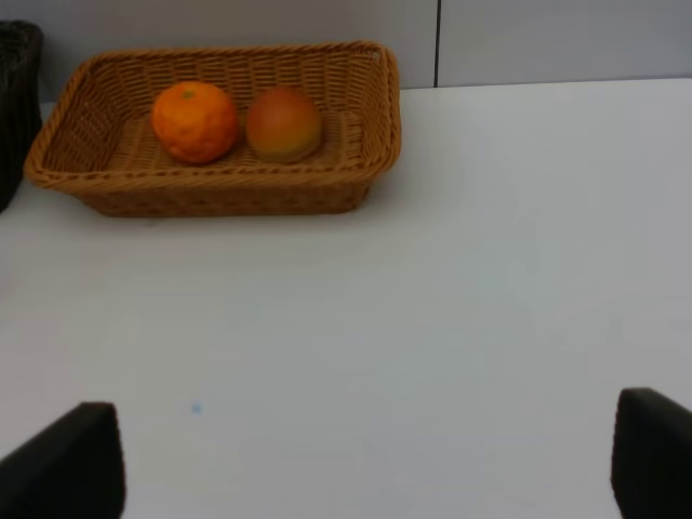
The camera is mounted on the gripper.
Which side of the image should the tan basket @ [215, 198] move toward to become horizontally centred?
right

Given the location of the tan basket @ [215, 198], what camera-frame translation (left/right, up/down, forward/back) would bring the peach-like fruit @ [285, 123] to it? Measure in centimetres. No need to be exact. Count left and up and forward as positive.
[5, -7, -3]

